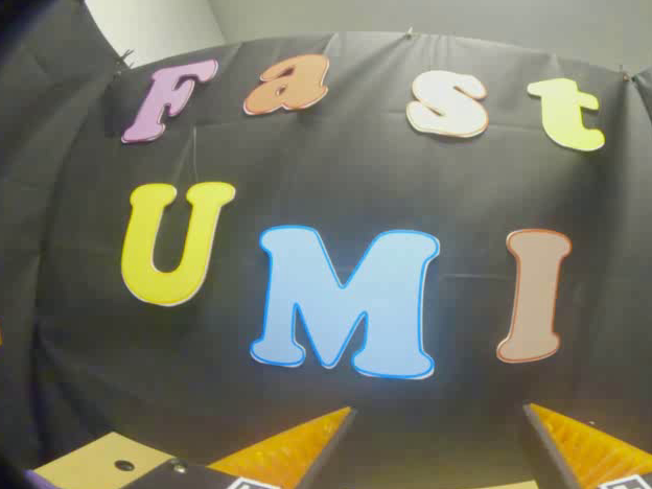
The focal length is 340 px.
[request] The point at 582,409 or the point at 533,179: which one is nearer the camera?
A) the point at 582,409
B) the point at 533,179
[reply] A)
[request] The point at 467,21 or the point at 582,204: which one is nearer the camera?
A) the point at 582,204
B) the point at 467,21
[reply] A)
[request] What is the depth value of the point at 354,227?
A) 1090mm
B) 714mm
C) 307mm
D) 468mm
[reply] B)
